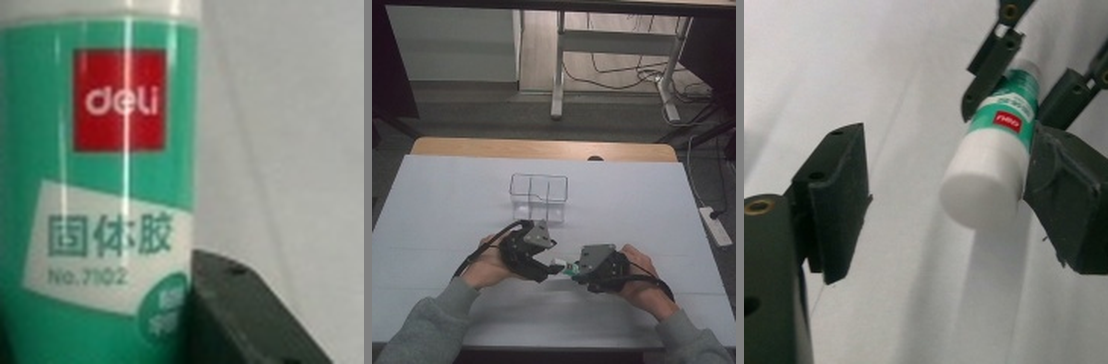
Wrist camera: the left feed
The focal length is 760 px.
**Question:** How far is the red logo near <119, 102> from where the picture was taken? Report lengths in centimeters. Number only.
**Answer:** 7.3

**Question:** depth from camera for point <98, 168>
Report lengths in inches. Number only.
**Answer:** 2.9

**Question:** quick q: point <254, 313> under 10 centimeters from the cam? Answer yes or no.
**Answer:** yes

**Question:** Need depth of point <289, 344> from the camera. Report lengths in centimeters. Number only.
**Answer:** 7.5

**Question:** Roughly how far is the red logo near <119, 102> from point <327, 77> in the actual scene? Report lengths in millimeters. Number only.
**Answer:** 123

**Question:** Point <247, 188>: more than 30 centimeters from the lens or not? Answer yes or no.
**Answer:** no

